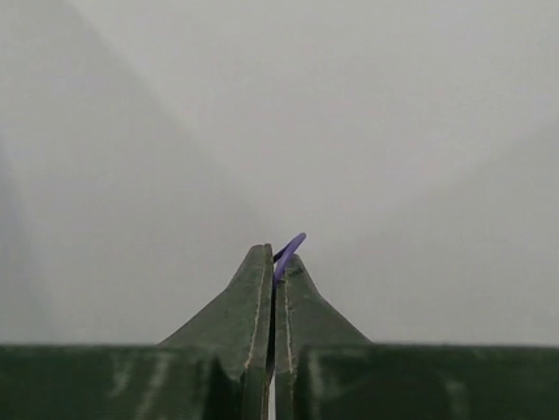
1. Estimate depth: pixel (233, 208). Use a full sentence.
Pixel (233, 208) has a depth from the camera of 72.2 cm.
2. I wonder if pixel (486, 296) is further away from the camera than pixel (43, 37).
no
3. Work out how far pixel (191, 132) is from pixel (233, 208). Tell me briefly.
Straight-line distance, pixel (191, 132) to pixel (233, 208): 12.0 cm.
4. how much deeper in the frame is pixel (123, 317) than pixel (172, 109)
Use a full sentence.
In this image, pixel (123, 317) is behind pixel (172, 109) by roughly 15.6 cm.
